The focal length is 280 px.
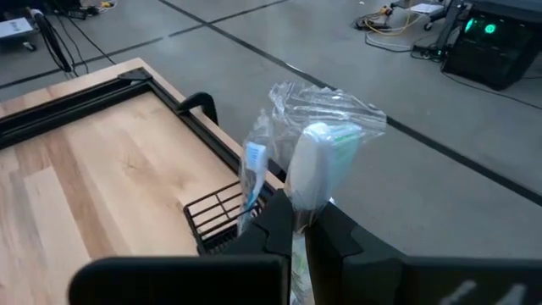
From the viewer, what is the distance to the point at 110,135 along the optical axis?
521 millimetres

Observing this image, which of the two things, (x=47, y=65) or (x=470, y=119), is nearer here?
(x=470, y=119)

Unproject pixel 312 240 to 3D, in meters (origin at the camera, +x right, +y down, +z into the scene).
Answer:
(0.012, 0.025, 0.080)

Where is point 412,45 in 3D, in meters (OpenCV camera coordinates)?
(1.344, -1.029, 2.616)

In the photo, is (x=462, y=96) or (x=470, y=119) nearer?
(x=470, y=119)

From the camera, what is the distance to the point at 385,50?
2565 millimetres

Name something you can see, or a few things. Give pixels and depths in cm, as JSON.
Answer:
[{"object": "wrapped green-and-white toothbrush", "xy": [318, 165], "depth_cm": 7.8}]

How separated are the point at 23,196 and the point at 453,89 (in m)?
2.52

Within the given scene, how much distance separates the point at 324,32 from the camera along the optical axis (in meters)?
2.84

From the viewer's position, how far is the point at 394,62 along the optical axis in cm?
239.8

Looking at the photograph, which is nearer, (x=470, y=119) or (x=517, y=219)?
(x=517, y=219)

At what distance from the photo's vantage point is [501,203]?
1.39 m

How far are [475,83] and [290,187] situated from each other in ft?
8.82

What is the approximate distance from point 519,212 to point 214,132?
1.62 metres

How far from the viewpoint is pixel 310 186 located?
8.1 cm

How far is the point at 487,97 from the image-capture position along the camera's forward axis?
2027mm

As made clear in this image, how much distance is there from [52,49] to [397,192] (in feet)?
5.78

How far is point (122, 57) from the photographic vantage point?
2503 mm
